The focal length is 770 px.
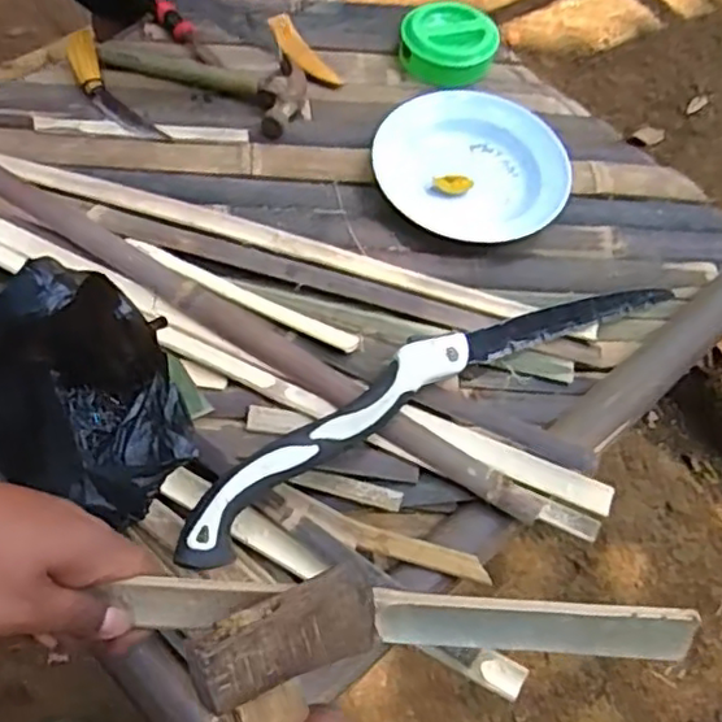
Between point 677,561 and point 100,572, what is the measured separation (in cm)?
133.8

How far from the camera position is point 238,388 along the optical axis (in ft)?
2.358

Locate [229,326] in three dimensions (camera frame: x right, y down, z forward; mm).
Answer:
(-128, -32, 740)

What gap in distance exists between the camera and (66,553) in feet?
1.056

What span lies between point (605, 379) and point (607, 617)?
0.469 metres

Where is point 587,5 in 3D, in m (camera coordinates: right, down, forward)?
(0.631, -0.989, 2.309)

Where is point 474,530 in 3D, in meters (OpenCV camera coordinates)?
(0.103, 0.156, 0.701)

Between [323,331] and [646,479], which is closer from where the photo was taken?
[323,331]

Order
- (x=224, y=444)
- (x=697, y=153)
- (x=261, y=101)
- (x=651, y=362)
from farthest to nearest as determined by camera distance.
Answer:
(x=697, y=153) → (x=261, y=101) → (x=651, y=362) → (x=224, y=444)

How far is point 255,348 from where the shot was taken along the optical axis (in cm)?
73.4

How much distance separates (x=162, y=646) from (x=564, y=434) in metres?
0.424

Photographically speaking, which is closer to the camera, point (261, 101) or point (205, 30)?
point (261, 101)

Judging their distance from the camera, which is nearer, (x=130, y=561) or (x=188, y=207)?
(x=130, y=561)

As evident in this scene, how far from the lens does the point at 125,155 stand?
91.0cm

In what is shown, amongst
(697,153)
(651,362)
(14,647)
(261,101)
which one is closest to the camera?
(651,362)

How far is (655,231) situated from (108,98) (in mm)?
673

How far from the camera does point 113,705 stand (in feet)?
3.884

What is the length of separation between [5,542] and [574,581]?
4.046 feet

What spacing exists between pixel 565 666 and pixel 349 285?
34.53 inches

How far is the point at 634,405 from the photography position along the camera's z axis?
2.554 feet

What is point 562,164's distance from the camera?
0.922 metres

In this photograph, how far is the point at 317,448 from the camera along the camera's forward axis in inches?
25.44

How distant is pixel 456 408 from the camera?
738 millimetres
